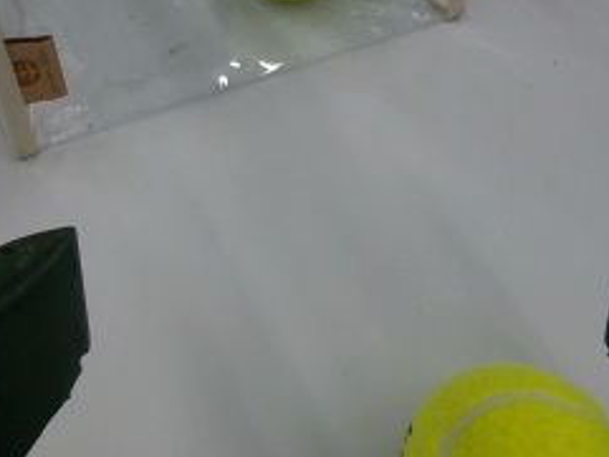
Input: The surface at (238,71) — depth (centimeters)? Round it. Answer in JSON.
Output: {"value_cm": 28}
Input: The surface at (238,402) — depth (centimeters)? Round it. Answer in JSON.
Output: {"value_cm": 20}
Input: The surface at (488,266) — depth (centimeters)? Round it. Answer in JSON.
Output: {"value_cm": 24}
